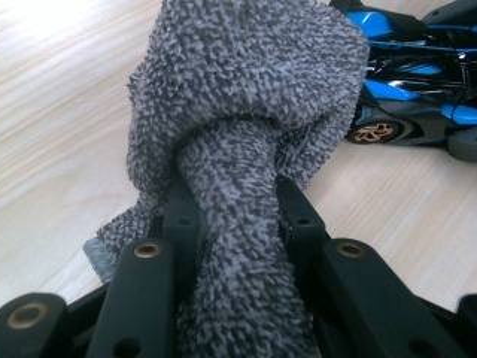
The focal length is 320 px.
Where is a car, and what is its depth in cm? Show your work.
Pixel: (437, 100)
Edges: (422, 145), (439, 23)
Span in pixels = √((439 − 422)² + (145 − 23)²) = 123 px
Actual span ≈ 6.0 cm
Distance = focal length × actual span ÷ span in pixels = 320 × 6.0 ÷ 123 = 15.6 cm
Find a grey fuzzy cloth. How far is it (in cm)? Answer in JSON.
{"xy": [246, 78], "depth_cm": 8.0}
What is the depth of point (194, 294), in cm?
7.3
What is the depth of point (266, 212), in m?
0.076
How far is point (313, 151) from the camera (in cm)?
10.0
